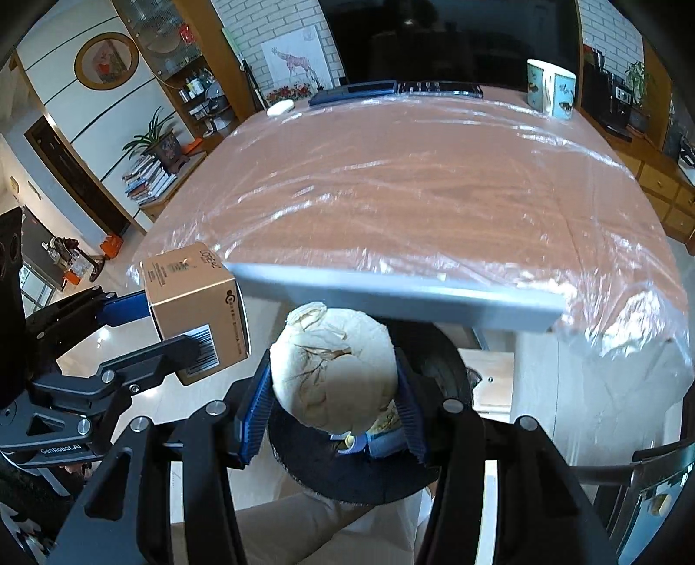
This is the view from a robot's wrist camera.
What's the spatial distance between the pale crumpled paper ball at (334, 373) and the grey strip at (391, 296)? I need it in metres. It comes to 0.081 m.
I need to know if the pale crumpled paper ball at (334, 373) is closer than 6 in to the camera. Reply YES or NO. YES
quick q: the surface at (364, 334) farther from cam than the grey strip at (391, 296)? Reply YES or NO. NO
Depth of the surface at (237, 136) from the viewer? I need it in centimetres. About 43.9 cm.
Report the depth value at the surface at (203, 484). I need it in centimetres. The depth is 4.6 cm.
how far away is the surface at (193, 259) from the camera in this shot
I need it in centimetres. I'd estimate 12.8 cm.
